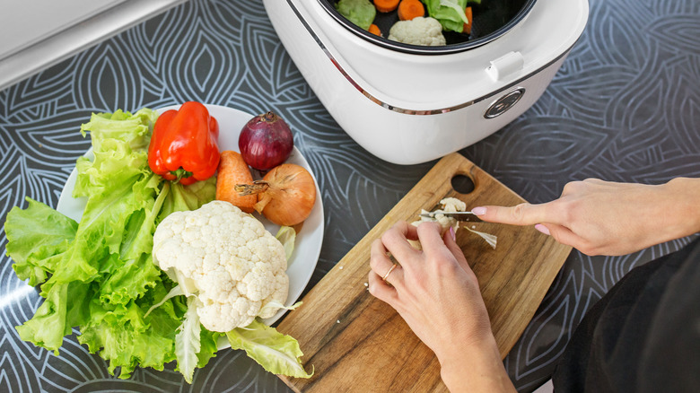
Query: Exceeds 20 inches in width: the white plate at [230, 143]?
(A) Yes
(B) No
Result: B
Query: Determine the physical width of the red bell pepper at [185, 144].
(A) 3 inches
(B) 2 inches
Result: A
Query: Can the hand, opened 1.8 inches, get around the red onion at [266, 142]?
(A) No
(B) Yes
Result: A
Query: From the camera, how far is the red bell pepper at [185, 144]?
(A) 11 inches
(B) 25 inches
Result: B
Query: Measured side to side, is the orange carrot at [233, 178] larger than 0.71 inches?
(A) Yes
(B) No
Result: A
